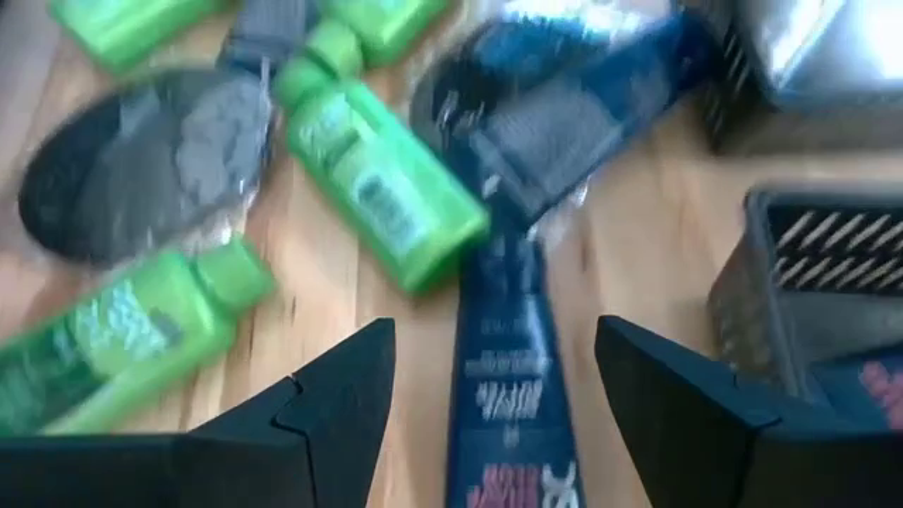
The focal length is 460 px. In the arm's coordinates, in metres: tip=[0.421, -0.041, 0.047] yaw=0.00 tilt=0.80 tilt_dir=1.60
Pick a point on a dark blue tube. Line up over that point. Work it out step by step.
Dark blue tube: pixel (502, 395)
Spot straight below the gripper: (499, 358)
Error right in the picture ≈ 0.001 m
Error up in the picture ≈ -0.010 m
Picture right, in the arm's axes = (cos(yaw), sin(yaw)) = (cos(0.00), sin(0.00)) = (1.000, 0.000)
Picture up, in the arm's axes = (-sin(yaw), cos(yaw)) = (0.000, 1.000)
Move = error right * picture right + error up * picture up = 0.001 * (1.000, 0.000) + (-0.010) * (0.000, 1.000) = (0.001, -0.010) m
Target = tip + move = (0.421, -0.041) + (0.001, -0.010) = (0.422, -0.051) m
Distance to move = sqrt(0.001^2 + (-0.010)^2) = 0.010 m
Lined up already (within 0.02 m)? 0.010 < 0.02, so yes
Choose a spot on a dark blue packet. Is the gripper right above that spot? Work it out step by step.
Dark blue packet: pixel (566, 98)
Spot straight below the gripper: (499, 358)
Error right in the picture ≈ 0.027 m
Error up in the picture ≈ 0.090 m
Picture right, in the arm's axes = (cos(yaw), sin(yaw)) = (cos(0.00), sin(0.00)) = (1.000, 0.000)
Picture up, in the arm's axes = (-sin(yaw), cos(yaw)) = (0.000, 1.000)
Move = error right * picture right + error up * picture up = 0.027 * (1.000, 0.000) + 0.090 * (0.000, 1.000) = (0.027, 0.090) m
Target = tip + move = (0.421, -0.041) + (0.027, 0.090) = (0.448, 0.049) m
Distance to move = sqrt(0.027^2 + 0.090^2) = 0.094 m
Lined up (within 0.02 m)? 0.094 >= 0.02, so no
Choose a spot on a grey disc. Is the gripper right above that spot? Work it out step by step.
Grey disc: pixel (141, 161)
Spot straight below the gripper: (499, 358)
Error right in the picture ≈ -0.134 m
Error up in the picture ≈ 0.076 m
Picture right, in the arm's axes = (cos(yaw), sin(yaw)) = (cos(0.00), sin(0.00)) = (1.000, 0.000)
Picture up, in the arm's axes = (-sin(yaw), cos(yaw)) = (0.000, 1.000)
Move = error right * picture right + error up * picture up = -0.134 * (1.000, 0.000) + 0.076 * (0.000, 1.000) = (-0.134, 0.076) m
Target = tip + move = (0.421, -0.041) + (-0.134, 0.076) = (0.287, 0.035) m
Distance to move = sqrt((-0.134)^2 + 0.076^2) = 0.154 m
Lined up (within 0.02 m)? 0.154 >= 0.02, so no
